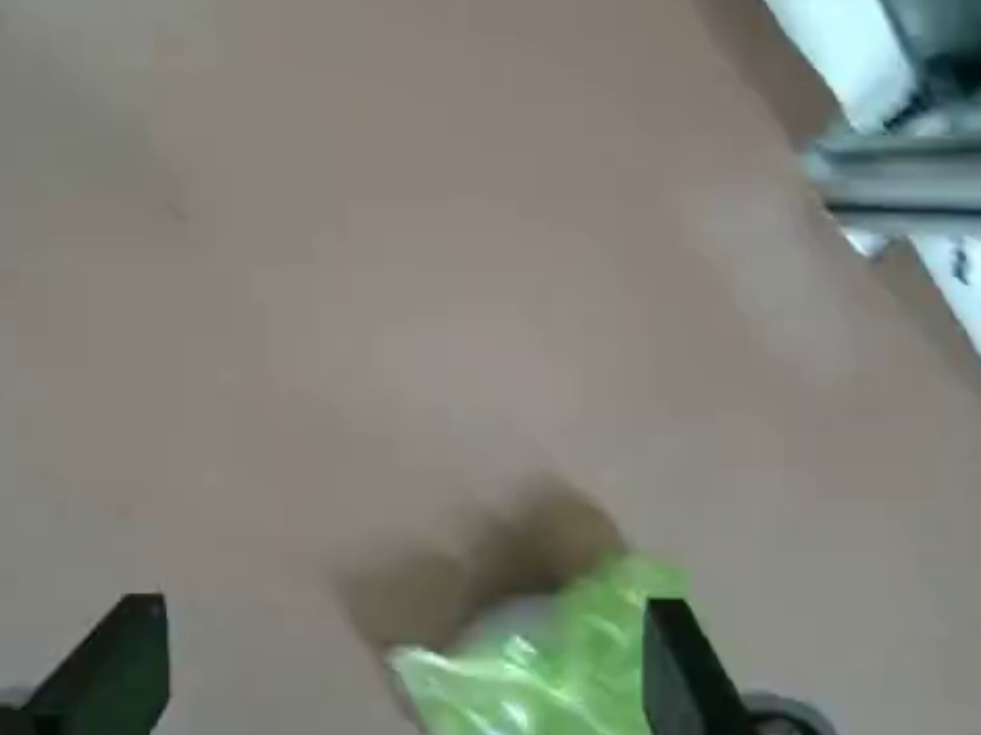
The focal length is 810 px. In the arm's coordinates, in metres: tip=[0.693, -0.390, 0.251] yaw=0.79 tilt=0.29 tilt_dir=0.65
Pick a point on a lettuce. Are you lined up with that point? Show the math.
Lettuce: at (567, 677)
Going straight down, the gripper lands at: (298, 372)
Offset right in the picture ~ 0.121 m
Offset up in the picture ~ -0.152 m
Picture right, in the arm's axes = (cos(yaw), sin(yaw)) = (cos(0.79), sin(0.79)) = (0.704, 0.710)
Picture up, in the arm's axes = (-sin(yaw), cos(yaw)) = (-0.710, 0.704)
Move = offset right * picture right + offset up * picture up = 0.121 * (0.704, 0.710) + (-0.152) * (-0.710, 0.704) = (0.193, -0.021) m
Target = tip + move = (0.693, -0.390) + (0.193, -0.021) = (0.886, -0.411) m
Length of the move = sqrt(0.193**2 + (-0.021)**2) = 0.194 m
Lined up (within 0.02 m)? 0.194 >= 0.02, so no
